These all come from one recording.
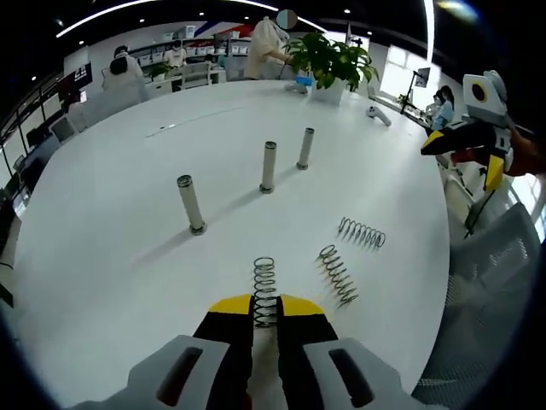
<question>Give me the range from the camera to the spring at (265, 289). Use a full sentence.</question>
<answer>Seen from the camera, the spring at (265, 289) lies at a depth of 129 mm.</answer>
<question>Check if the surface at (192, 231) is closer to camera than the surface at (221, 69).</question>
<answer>yes</answer>
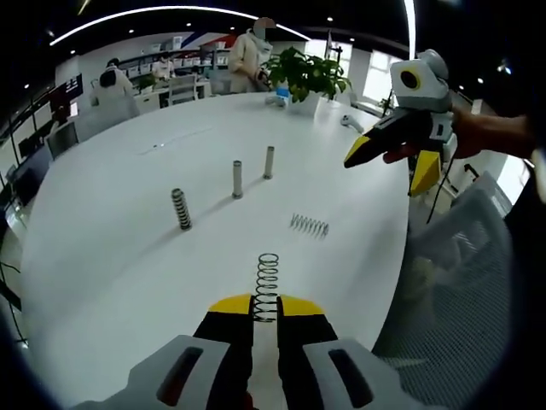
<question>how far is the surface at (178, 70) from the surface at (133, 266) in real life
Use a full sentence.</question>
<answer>The distance separating the surface at (133, 266) and the surface at (178, 70) is roughly 5565 mm.</answer>
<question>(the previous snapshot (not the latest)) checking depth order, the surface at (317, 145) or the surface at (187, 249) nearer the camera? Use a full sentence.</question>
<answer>In the depth comparison of the surface at (317, 145) and the surface at (187, 249), the closer one is the surface at (187, 249).</answer>
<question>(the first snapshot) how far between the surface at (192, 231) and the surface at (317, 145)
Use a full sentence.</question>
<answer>The surface at (192, 231) and the surface at (317, 145) are 261 mm apart.</answer>
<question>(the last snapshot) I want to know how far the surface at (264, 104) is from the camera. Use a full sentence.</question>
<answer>From the lens, the surface at (264, 104) is about 838 mm away.</answer>
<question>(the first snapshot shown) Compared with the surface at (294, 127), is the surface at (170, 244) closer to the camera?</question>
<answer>yes</answer>
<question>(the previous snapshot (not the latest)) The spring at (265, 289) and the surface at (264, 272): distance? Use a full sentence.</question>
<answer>Measured in 3D, the distance from the spring at (265, 289) to the surface at (264, 272) is 15 mm.</answer>
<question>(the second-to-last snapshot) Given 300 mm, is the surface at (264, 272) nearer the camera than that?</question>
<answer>yes</answer>
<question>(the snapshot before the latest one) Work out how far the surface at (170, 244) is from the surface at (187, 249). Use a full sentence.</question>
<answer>The estimated distance from the surface at (187, 249) to the surface at (170, 244) is 19 mm.</answer>
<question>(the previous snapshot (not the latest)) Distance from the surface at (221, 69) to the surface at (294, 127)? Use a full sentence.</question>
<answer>distance from the surface at (294, 127) to the surface at (221, 69) is roughly 3011 mm</answer>
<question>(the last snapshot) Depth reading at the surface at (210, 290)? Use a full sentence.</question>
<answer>From the lens, the surface at (210, 290) is about 165 mm away.</answer>
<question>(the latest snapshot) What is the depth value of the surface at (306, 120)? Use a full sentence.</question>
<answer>Along the camera's viewing axis, the surface at (306, 120) is 679 mm out.</answer>
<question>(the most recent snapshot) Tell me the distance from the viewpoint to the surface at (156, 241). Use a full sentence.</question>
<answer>The z-distance from the camera to the surface at (156, 241) is 197 mm.</answer>
